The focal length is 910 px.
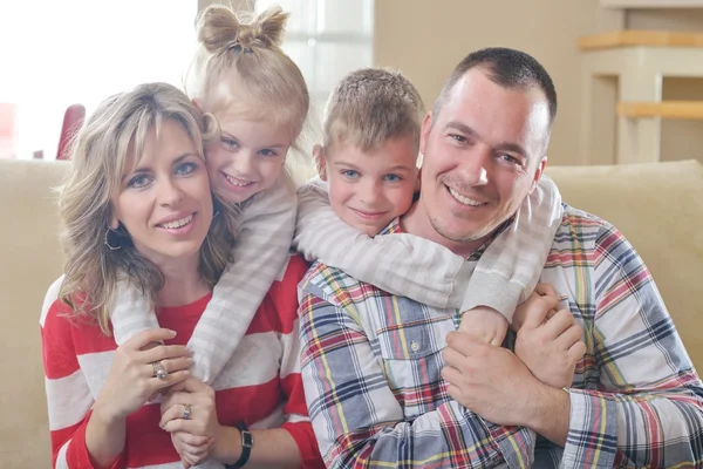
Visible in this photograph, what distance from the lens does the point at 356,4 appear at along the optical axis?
266 cm

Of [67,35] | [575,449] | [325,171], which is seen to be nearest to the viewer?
[575,449]

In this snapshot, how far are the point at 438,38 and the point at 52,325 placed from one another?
1975mm

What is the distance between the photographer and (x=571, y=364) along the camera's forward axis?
1.37 m

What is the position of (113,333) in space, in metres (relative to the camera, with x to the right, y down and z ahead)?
(-0.36, 0.15, 1.37)

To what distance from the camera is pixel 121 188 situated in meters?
1.30

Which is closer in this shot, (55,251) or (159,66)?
(55,251)

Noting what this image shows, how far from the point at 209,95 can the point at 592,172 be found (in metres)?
0.88

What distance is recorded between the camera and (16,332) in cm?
161

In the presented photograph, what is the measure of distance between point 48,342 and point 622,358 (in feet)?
2.93

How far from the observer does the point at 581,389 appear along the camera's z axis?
4.58 feet

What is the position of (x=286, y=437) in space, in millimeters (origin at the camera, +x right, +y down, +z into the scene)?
(-100, 313, 1407)

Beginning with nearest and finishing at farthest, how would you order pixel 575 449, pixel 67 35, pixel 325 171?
pixel 575 449 < pixel 325 171 < pixel 67 35

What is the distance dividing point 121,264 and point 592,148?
2.29m

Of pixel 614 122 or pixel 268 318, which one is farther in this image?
pixel 614 122

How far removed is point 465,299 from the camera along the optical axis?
4.63 ft

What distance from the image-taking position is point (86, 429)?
4.35ft

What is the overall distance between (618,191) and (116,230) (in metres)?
1.03

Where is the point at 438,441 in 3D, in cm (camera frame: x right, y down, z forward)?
(13, 30, 134)

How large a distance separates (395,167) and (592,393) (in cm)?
48

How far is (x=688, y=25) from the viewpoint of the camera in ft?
10.8

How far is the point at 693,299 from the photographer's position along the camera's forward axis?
182 cm
